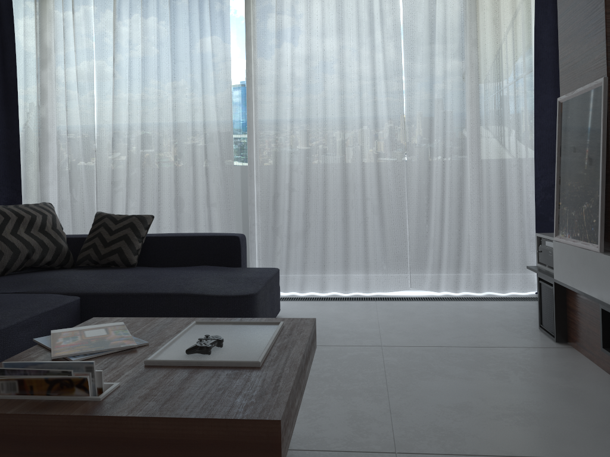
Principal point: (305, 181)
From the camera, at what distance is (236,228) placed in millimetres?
4133

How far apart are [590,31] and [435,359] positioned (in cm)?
158

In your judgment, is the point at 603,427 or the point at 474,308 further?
the point at 474,308

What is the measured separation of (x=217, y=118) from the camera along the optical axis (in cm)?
403

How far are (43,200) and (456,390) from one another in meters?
3.47

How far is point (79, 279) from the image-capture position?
2.77 m

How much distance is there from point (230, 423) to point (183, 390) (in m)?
0.20

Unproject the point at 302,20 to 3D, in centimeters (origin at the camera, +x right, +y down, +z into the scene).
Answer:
(-2, -122, 397)

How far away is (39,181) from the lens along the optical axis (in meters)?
4.16

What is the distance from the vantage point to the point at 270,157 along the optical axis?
3985 mm

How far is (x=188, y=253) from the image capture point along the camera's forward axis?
339cm

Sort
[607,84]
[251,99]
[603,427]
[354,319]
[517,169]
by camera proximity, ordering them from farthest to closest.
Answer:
[251,99]
[517,169]
[354,319]
[607,84]
[603,427]

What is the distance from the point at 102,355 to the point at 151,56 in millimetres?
3125

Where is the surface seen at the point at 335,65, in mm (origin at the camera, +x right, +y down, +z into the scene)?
(225, -872, 3937)

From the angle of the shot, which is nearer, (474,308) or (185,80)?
(474,308)

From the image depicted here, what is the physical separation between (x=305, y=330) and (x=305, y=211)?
2256mm

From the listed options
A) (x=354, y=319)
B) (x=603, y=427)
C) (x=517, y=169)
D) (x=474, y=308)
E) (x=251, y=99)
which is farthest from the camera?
(x=251, y=99)

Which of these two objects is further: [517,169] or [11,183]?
[11,183]

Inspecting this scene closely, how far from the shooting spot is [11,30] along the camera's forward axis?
417 cm

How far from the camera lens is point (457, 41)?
381 cm

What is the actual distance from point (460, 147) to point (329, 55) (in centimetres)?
118

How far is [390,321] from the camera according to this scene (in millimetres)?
3073

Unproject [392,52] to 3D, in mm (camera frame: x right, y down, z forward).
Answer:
(643, -951, 3877)
